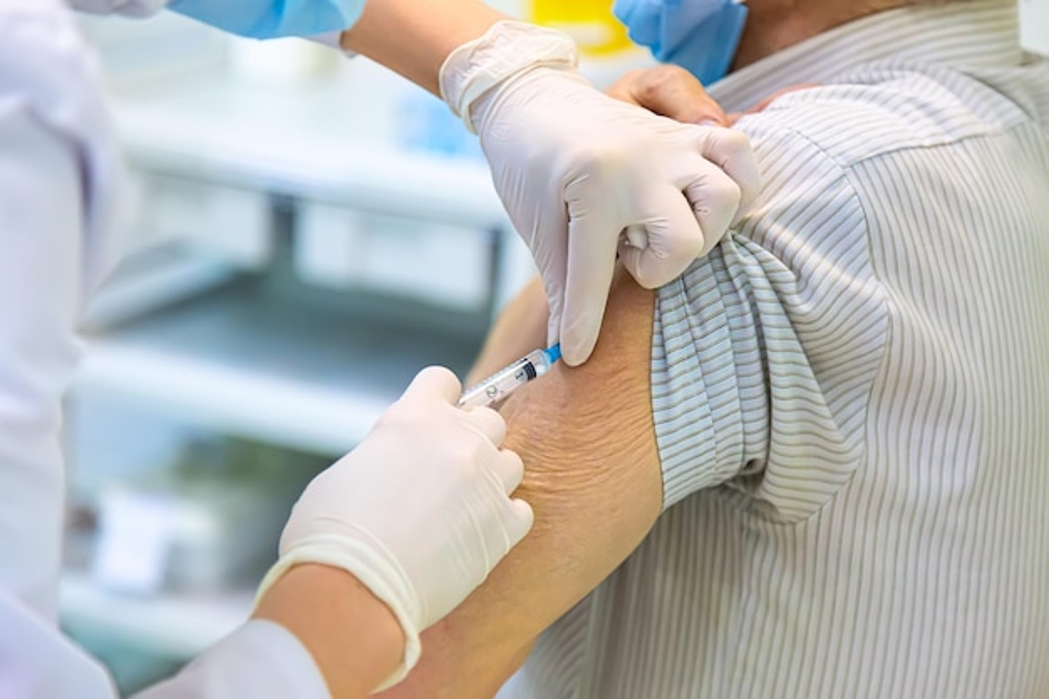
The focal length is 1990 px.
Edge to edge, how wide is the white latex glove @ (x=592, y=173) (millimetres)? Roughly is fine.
about 81mm

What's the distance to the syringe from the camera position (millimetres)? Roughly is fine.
about 942mm

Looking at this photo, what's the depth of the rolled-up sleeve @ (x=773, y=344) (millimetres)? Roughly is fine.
about 906mm

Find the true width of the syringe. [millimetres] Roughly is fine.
about 10mm

